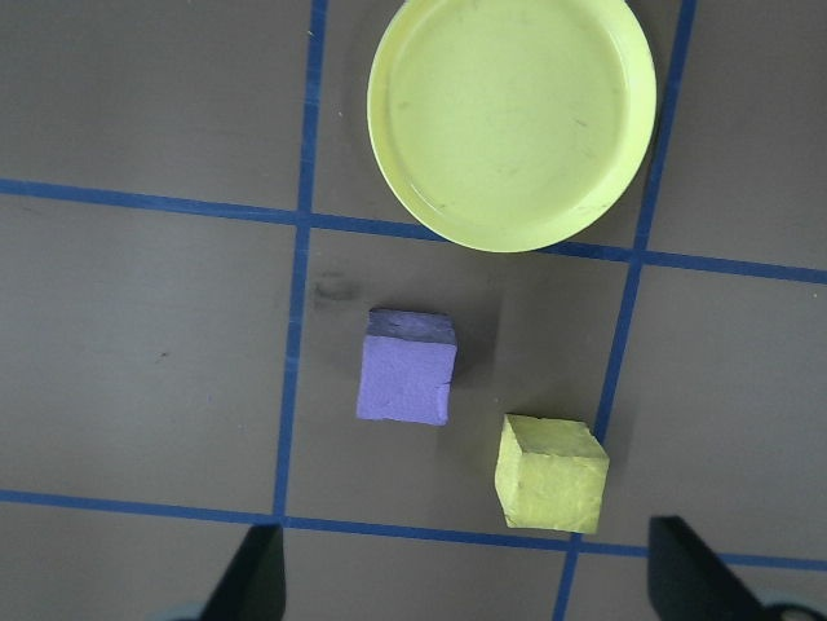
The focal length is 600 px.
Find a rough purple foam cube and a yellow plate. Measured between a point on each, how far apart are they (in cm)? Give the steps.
Rough purple foam cube: at (408, 349), depth ≈ 38.3 cm
Yellow plate: at (512, 106), depth ≈ 40.5 cm
Difference in the image plane ≈ 17.8 cm
Depth difference = 40.5 - 38.3 = 2.2 cm
Distance = sqrt(difference in the image plane^2 + depth difference^2) = sqrt(17.8^2 + 2.2^2) = 17.9 cm
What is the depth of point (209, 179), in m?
0.417
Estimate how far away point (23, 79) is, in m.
0.399
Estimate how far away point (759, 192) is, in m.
0.426
